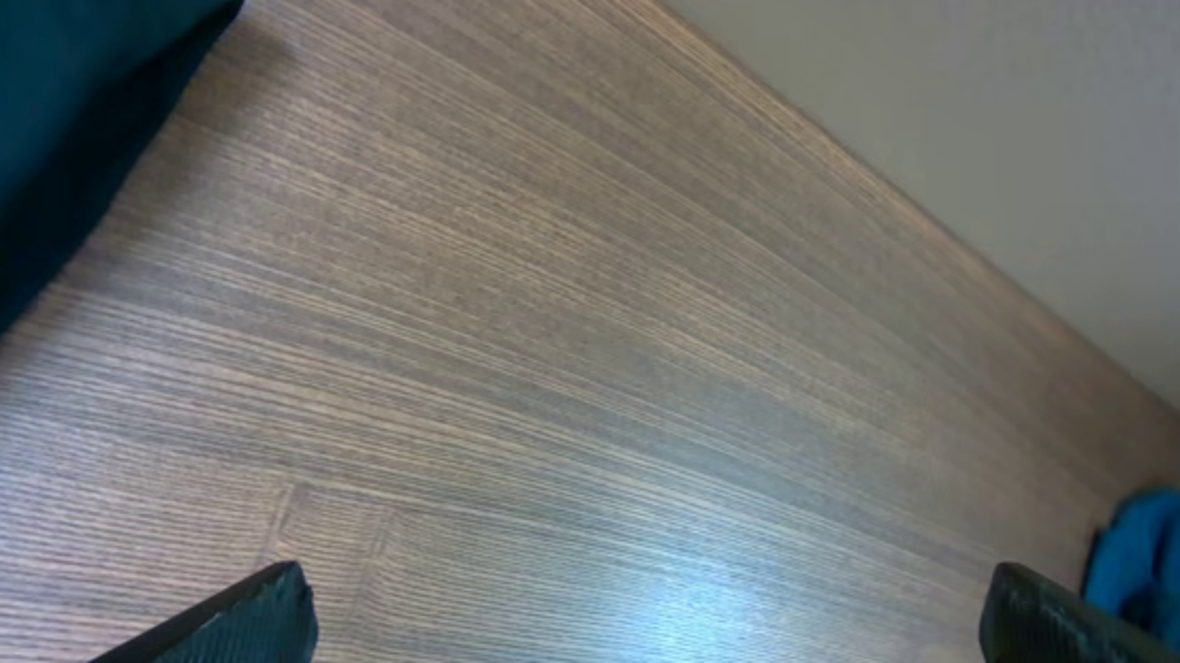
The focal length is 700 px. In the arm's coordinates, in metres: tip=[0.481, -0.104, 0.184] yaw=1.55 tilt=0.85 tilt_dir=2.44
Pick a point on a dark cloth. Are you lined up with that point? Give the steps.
Dark cloth: at (90, 35)
Where the gripper would land if it went straight down: (342, 514)
Gap right in the picture ≈ -0.084 m
Gap up in the picture ≈ 0.128 m
Picture right, in the arm's axes = (cos(yaw), sin(yaw)) = (cos(1.55), sin(1.55)) = (0.021, 1.000)
Picture up, in the arm's axes = (-sin(yaw), cos(yaw)) = (-1.000, 0.021)
Move = gap right * picture right + gap up * picture up = -0.084 * (0.021, 1.000) + 0.128 * (-1.000, 0.021) = (-0.130, -0.081) m
Goal = tip + move = (0.481, -0.104) + (-0.130, -0.081) = (0.351, -0.185) m
Distance to move = sqrt((-0.130)^2 + (-0.081)^2) = 0.153 m
Lined up (within 0.02 m)? 0.153 >= 0.02, so no
